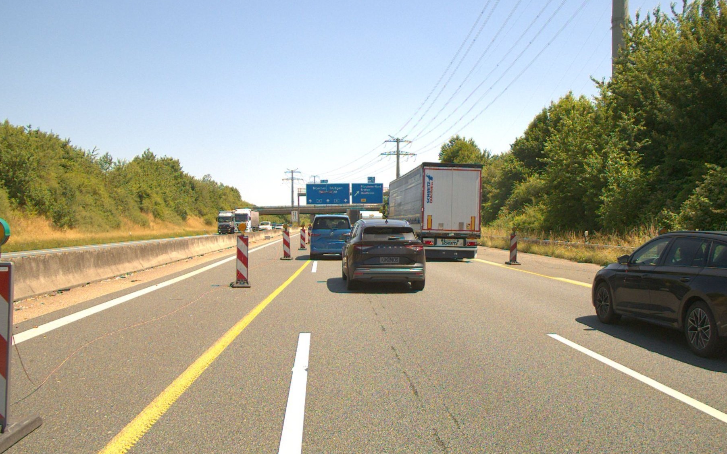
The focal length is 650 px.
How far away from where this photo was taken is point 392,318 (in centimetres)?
1064

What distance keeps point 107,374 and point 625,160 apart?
3436 cm

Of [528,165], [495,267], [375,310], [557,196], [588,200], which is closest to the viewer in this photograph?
[375,310]

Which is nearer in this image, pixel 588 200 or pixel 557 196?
pixel 588 200

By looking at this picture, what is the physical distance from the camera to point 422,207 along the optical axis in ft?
89.2

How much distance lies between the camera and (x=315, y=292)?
575 inches

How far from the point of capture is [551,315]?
36.8 feet

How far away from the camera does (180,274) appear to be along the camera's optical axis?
64.6 feet

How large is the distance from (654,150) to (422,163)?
16.1 metres

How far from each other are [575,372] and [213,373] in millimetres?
3783

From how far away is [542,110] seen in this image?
64111mm

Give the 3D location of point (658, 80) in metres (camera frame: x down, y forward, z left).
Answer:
(-8.03, 37.30, -16.92)

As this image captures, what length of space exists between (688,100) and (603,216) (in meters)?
6.93

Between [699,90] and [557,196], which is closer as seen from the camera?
[699,90]

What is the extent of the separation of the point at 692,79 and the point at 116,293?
28.4 meters

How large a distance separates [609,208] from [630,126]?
5890 mm

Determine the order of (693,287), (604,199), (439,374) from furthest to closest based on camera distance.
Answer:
1. (604,199)
2. (693,287)
3. (439,374)

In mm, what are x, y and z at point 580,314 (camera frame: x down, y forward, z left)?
(1447, 11323, -3770)

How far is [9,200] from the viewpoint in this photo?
6329cm

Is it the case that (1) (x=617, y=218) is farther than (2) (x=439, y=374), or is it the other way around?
(1) (x=617, y=218)

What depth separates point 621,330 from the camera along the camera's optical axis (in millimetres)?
9740

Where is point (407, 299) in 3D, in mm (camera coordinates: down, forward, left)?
(1408, 13213, -895)

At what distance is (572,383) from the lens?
6453 millimetres
